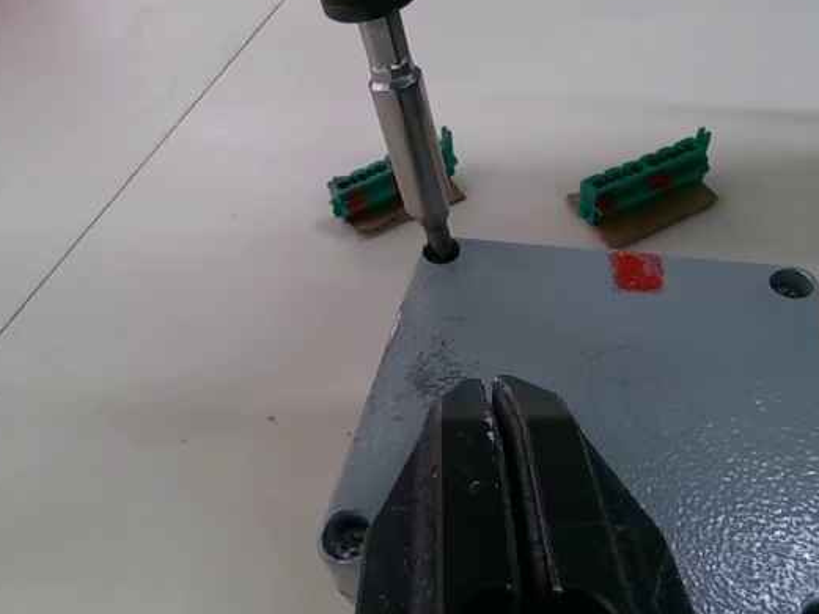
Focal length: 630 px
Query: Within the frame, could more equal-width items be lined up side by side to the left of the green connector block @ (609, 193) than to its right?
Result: yes
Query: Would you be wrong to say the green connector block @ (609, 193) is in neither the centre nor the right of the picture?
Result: yes
